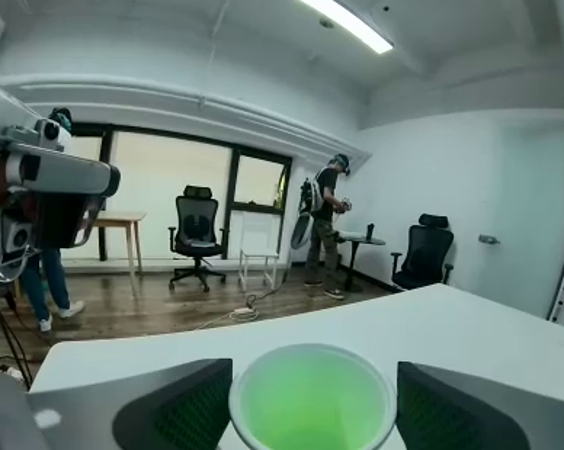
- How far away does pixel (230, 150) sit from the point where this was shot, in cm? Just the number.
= 342.9
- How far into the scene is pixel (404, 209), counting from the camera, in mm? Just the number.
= 2884
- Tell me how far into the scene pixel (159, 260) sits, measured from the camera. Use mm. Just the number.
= 3021
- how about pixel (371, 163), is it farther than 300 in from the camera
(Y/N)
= N
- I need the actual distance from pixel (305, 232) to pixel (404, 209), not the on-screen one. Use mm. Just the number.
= 1514
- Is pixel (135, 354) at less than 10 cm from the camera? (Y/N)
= N
